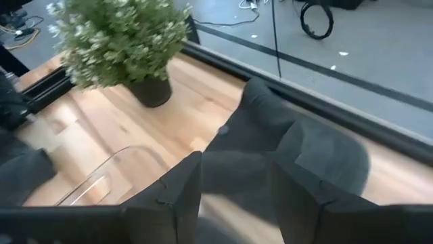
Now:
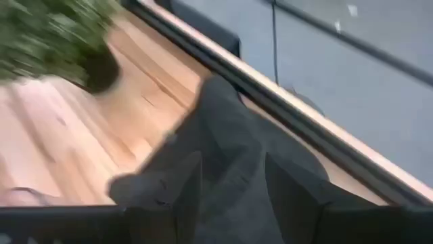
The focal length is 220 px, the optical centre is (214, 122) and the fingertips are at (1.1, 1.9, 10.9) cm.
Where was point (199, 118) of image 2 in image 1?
[245, 110]
